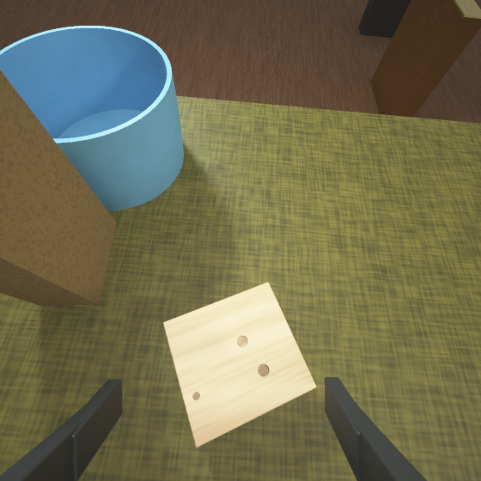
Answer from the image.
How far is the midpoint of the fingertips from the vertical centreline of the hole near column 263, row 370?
1.1 inches.
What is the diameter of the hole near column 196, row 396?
0.2 inches.
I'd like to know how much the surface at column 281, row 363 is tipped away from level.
0°.
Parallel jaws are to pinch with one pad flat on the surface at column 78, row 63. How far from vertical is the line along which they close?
89°.
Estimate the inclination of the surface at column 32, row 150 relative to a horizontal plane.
90°.
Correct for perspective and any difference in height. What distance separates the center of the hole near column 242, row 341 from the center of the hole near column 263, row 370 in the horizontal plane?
0.9 inches.
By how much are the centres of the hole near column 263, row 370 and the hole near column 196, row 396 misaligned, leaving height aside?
1.7 inches.
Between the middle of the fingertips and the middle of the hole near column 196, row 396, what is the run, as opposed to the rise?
0.7 inches.
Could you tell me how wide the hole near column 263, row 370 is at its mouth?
0.3 inches.
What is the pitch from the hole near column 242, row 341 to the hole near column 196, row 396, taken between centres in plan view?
1.7 inches.
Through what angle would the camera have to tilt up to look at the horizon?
64°.
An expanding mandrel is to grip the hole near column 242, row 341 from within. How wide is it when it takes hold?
0.3 inches.
